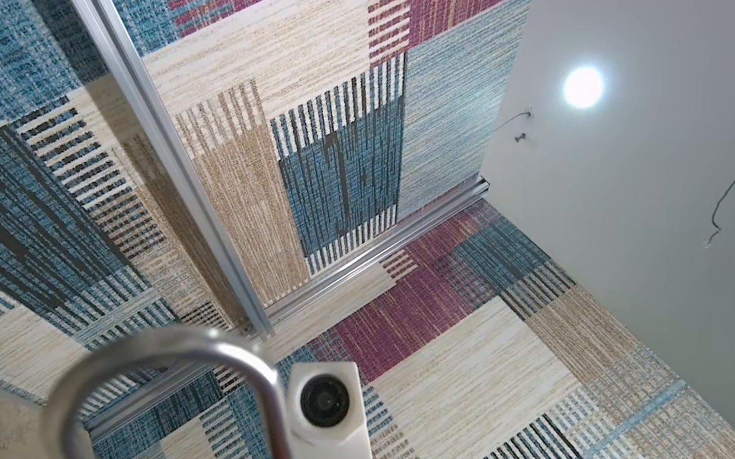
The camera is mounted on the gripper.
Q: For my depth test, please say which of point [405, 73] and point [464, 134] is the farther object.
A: Point [464, 134]
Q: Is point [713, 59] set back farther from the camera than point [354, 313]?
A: No
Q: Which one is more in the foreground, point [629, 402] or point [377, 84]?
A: Point [377, 84]
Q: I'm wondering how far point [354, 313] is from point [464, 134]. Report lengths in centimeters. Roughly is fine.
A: 38 cm
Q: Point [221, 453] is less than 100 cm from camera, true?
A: Yes
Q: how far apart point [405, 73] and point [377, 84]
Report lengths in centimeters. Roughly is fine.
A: 5 cm
